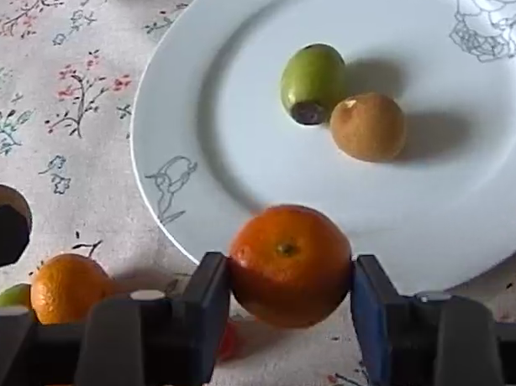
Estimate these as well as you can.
is the brown fruit seen at (367, 126) over 5 centimetres wide
no
What's the 3D distance the plate seen at (210, 212) to the brown fruit seen at (367, 126)?
About 7.1 centimetres.
What does the green fruit seen at (313, 78) measure across?
Close to 2.6 centimetres.
How far is the plate from me, looking through this camera?
24.6 centimetres or so.
I'd like the distance from the camera to the green fruit seen at (313, 78).
25.5 centimetres, roughly.
